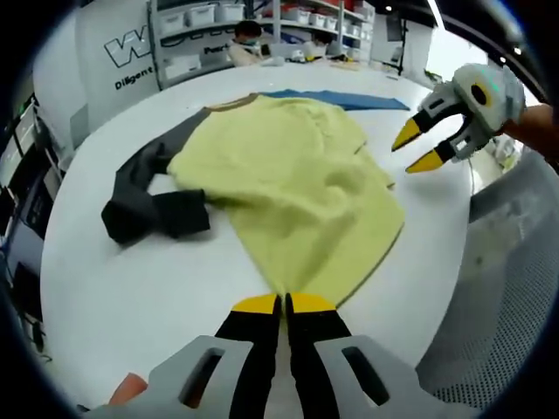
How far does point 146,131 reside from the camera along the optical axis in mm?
312

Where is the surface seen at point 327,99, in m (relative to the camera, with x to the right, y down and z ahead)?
(0.103, -0.257, 0.370)

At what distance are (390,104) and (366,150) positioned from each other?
0.34m

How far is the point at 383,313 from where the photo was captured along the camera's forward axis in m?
0.11

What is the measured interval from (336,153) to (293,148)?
55 millimetres

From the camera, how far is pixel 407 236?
152mm

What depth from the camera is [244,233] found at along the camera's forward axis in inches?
6.08

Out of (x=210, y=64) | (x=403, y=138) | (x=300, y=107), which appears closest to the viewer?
(x=403, y=138)

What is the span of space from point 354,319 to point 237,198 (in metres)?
0.14

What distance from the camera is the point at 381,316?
10.9cm

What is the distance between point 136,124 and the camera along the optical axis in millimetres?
360

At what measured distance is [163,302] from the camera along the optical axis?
11.3 centimetres

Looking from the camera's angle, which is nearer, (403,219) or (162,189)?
(403,219)

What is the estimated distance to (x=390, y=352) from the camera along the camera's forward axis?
89mm

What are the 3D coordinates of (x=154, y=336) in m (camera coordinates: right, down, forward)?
(-0.102, 0.100, 0.093)

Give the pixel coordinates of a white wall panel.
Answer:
(122, 51)

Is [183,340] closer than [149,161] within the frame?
Yes

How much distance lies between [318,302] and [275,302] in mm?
24
